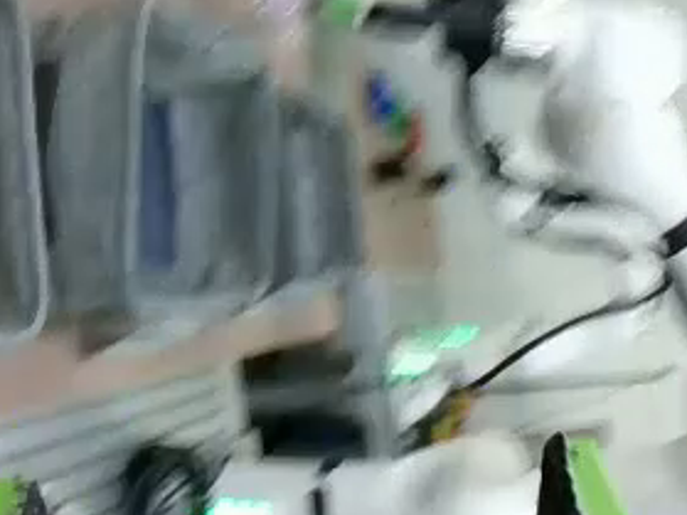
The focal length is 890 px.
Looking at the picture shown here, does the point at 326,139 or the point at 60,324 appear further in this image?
the point at 326,139

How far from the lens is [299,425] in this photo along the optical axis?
98.29 inches

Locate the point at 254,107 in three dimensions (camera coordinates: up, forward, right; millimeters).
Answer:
(141, 825, -82)

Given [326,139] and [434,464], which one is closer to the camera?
[434,464]

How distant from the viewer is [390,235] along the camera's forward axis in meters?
2.290

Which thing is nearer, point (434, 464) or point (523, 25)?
point (523, 25)

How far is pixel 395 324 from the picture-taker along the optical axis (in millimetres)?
2227

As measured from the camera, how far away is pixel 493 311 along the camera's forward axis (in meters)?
3.308

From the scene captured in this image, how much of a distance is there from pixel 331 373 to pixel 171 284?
1.415 metres

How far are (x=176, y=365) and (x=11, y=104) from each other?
14.42 inches

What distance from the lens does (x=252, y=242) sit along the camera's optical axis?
830mm

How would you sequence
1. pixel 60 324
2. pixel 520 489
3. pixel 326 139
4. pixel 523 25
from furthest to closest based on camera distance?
pixel 326 139 → pixel 520 489 → pixel 523 25 → pixel 60 324

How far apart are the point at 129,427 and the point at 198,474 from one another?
124 mm

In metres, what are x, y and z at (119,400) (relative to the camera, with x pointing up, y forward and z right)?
(-0.159, 0.956, -0.245)

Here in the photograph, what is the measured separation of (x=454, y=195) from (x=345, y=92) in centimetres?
132.6

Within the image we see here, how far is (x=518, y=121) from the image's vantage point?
10.964 feet

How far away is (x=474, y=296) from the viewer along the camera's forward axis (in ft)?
10.924

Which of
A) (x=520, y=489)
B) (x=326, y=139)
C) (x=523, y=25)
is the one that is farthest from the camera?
(x=326, y=139)

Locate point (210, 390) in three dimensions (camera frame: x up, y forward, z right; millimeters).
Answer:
(-178, 1178, -176)

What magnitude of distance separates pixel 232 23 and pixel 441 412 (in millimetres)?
1432

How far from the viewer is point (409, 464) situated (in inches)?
41.98

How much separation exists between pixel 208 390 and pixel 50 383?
568 mm

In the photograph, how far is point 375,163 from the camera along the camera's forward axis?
2186mm
